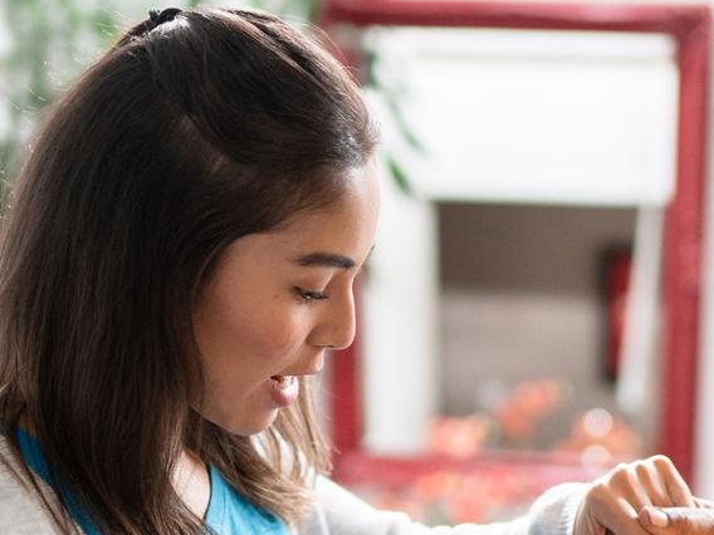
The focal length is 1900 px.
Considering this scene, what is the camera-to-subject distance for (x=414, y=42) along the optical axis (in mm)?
3257

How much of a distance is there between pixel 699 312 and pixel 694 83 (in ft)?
1.32

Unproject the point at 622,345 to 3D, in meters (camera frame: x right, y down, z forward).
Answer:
(0.45, 0.14, 3.36)

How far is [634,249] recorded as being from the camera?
10.8ft

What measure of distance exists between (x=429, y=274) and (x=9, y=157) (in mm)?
911

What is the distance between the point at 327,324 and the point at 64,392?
0.65ft

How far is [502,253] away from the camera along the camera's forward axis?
3.33 meters

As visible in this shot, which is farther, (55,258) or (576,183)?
(576,183)

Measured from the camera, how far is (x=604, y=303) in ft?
11.0

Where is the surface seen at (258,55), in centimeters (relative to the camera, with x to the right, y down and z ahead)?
(-7, -15, 134)

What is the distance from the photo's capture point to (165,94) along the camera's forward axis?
1312 millimetres

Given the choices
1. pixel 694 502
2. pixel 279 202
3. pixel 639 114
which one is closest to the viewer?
pixel 279 202

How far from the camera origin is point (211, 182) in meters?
1.30

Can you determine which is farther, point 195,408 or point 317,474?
point 317,474

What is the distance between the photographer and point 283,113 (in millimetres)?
1330

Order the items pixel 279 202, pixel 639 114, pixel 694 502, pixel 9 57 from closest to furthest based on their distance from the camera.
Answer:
pixel 279 202 → pixel 694 502 → pixel 9 57 → pixel 639 114

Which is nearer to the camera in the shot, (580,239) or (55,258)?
(55,258)

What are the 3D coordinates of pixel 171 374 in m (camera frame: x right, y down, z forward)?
(-0.13, 0.08, 1.35)

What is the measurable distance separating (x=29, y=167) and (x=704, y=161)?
6.75ft

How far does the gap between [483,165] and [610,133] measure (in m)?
0.21

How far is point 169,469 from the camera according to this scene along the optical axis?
1385 mm

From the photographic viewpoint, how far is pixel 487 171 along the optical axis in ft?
10.8

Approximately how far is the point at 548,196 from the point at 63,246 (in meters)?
2.03
